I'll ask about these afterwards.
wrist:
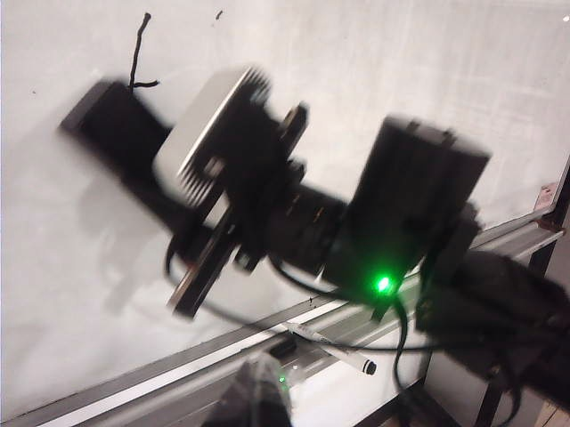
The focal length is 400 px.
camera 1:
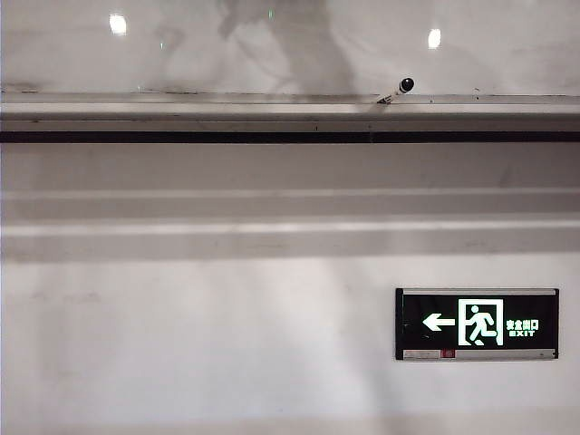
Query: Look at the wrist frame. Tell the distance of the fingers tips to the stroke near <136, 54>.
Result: 274 mm
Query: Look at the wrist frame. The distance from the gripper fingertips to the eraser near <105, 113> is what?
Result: 243 mm
